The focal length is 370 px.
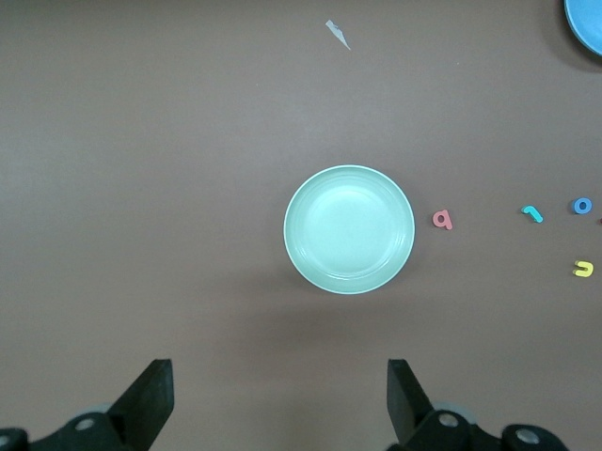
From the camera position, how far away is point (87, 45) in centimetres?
56.4

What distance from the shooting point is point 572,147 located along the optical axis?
54.0 cm

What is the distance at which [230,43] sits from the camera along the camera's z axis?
1.809 ft

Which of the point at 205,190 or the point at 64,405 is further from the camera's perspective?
the point at 64,405

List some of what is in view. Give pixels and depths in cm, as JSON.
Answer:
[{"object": "green plate", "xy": [349, 230], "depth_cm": 56.7}]

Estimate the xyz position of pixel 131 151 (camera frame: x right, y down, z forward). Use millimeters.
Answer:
(-276, -125, 580)

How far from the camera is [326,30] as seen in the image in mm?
541

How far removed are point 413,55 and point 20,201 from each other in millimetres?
672

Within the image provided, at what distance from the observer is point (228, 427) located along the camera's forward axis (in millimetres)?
626

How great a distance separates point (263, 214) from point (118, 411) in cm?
47.2

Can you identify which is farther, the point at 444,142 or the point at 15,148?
the point at 15,148

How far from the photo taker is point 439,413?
0.11m

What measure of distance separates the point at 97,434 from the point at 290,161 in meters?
0.50

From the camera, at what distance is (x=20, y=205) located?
1.975 feet

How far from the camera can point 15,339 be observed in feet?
2.07

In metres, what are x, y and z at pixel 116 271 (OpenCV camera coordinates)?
(-0.313, 0.069, 0.605)

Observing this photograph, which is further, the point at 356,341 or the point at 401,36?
the point at 356,341

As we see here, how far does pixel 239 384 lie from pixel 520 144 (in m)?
0.59
